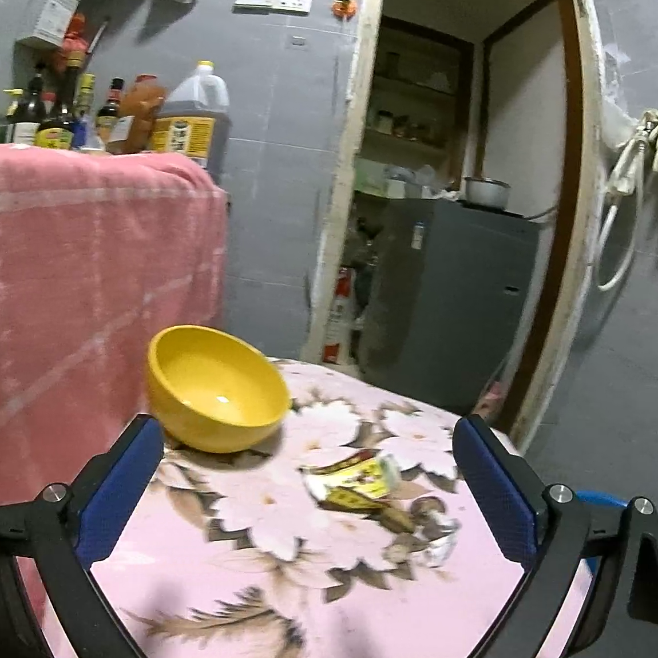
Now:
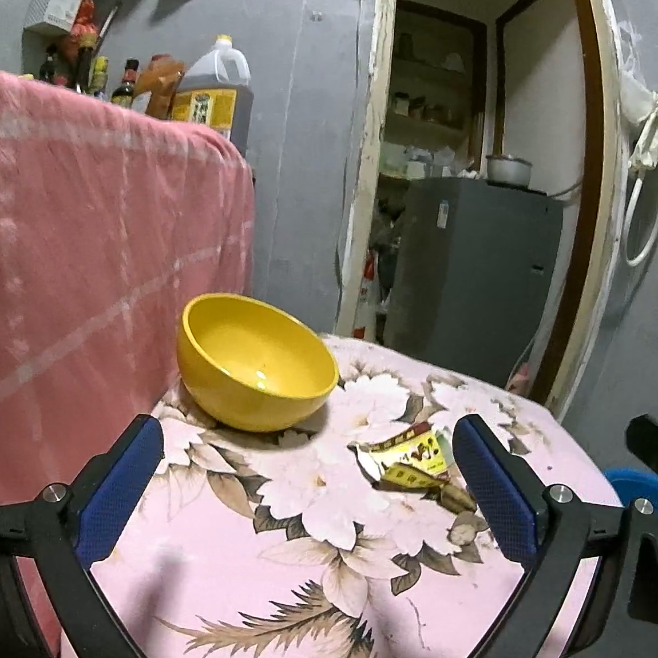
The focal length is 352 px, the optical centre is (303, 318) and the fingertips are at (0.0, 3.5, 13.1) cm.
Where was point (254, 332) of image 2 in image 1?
[217, 359]
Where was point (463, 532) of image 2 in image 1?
[398, 552]
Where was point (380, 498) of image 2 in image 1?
[324, 516]
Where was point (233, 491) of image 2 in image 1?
[190, 505]
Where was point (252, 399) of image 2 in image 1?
[209, 424]
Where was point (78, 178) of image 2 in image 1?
[54, 236]
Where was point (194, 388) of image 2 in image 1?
[159, 412]
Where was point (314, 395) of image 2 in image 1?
[265, 422]
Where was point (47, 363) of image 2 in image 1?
[33, 395]
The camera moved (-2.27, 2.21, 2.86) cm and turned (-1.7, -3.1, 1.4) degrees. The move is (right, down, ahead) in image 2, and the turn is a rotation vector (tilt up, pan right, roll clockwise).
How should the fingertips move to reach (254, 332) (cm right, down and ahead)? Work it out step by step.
In image 1: (217, 359)
Lens distortion: too large to triangulate
Depth ~ 35.1 cm
Right of the camera = (x - centre x) * depth / focal length = (254 - 303) * 35.1 / 352 = -4.9 cm
Down from the camera = (y - centre y) * depth / focal length = (332 - 318) * 35.1 / 352 = 1.4 cm
Offset = (right, down, depth) - fingertips = (-4.9, 1.4, 35.1) - (0.0, 3.5, 13.1) = (-4.9, -2.1, 22.0) cm
Between the fingers? no
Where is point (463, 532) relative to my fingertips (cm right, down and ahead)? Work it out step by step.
In image 1: (398, 552)
Lens distortion: too large to triangulate
Depth ~ 20.5 cm
Right of the camera ~ 11.8 cm
Down from the camera ~ 15.9 cm
Offset = (right, down, depth) - fingertips = (11.8, 15.9, 20.5) - (0.0, 3.5, 13.1) = (11.8, 12.4, 7.4) cm
Between the fingers? no
